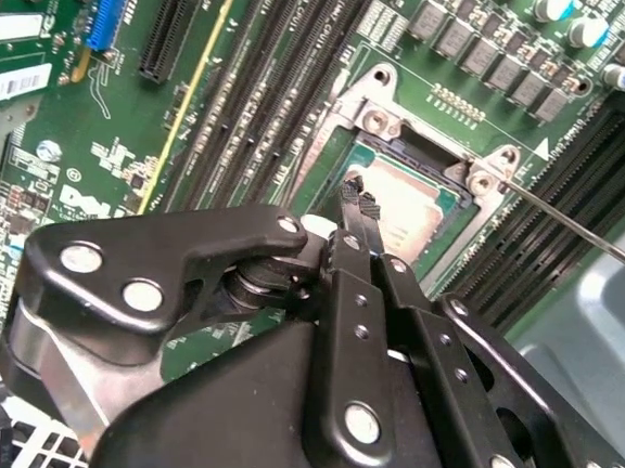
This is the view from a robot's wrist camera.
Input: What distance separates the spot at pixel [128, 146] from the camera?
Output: The depth is 15.7 centimetres.
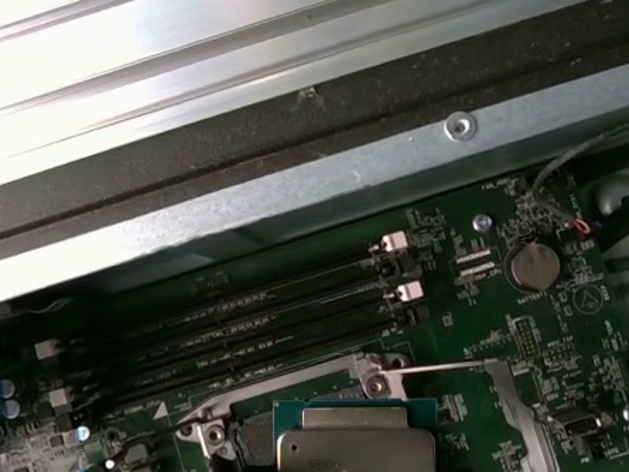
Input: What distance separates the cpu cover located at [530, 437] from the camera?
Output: The depth is 22.8 centimetres.
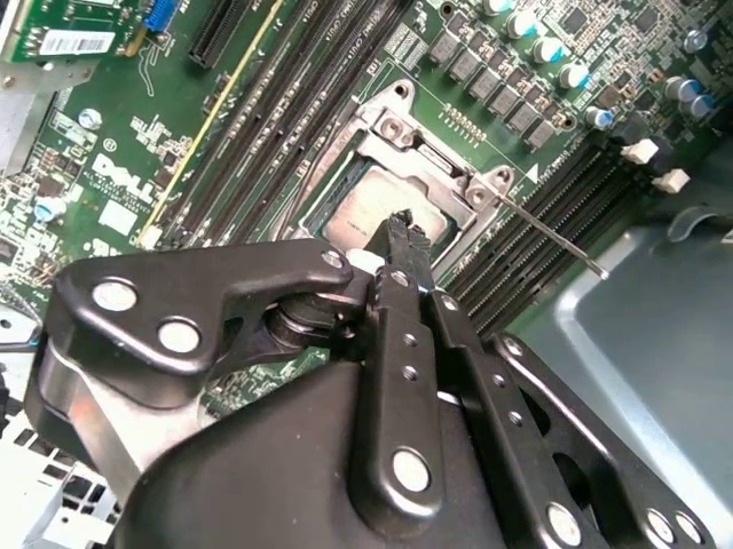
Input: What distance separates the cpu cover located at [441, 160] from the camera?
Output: The depth is 18.2 centimetres.
